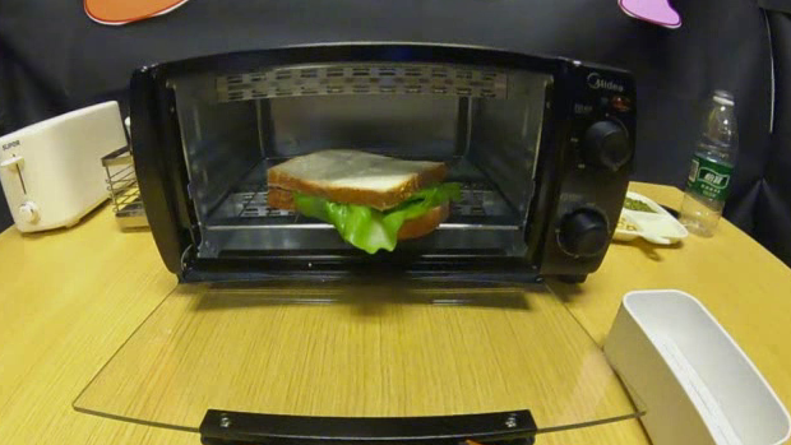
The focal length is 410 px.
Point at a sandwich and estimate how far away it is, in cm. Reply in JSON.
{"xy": [379, 194], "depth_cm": 24.8}
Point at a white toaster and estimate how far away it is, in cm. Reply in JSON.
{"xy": [50, 153], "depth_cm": 35.4}
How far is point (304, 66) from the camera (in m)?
0.21
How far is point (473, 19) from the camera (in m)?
0.50
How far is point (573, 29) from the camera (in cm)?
49.2
